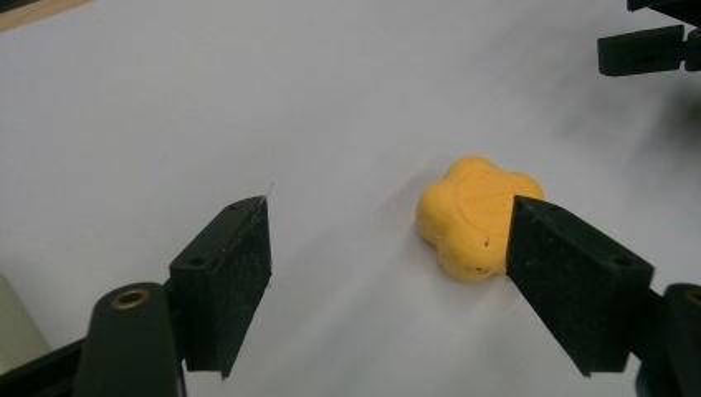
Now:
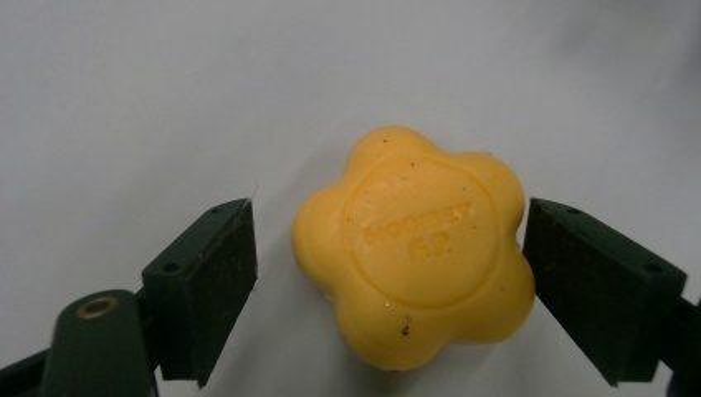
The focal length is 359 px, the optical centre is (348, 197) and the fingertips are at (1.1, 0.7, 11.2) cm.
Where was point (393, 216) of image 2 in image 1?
[478, 194]
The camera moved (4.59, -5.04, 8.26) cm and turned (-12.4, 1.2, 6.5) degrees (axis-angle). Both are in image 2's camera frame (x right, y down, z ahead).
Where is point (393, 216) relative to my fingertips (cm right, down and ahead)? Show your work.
In image 1: (478, 194)
Lens distortion: small
Corrected for the turn = (478, 194) rotated by (12.4, -1.2, -6.5) degrees = (468, 101)
Shift in y = 101 − 216 = -115 px
Pixels from centre = 101 − 197 = -96 px
Depth = (focal length × move down − pixels from centre × move ahead) / shift = (359 × (-5.04) − (-96) × 8.26) / (-115) = (-1809.36 − (-792.96)) / (-115) = -1016.4 / (-115) = 8.8 cm
Right of the camera = (x − centre x) × depth / focal length = (393 − 348) × 8.8 / 359 = 1.1 cm
Down from the camera = (y − centre y) × depth / focal length = (216 − 197) × 8.8 / 359 = 0.5 cm
Offset = (right, down, depth) − fingertips = (1.1, 0.5, 8.8) − (1.1, 0.7, 11.2) = (0.0, -0.2, -2.4) cm
Would the fingertips close on that exact spot? yes
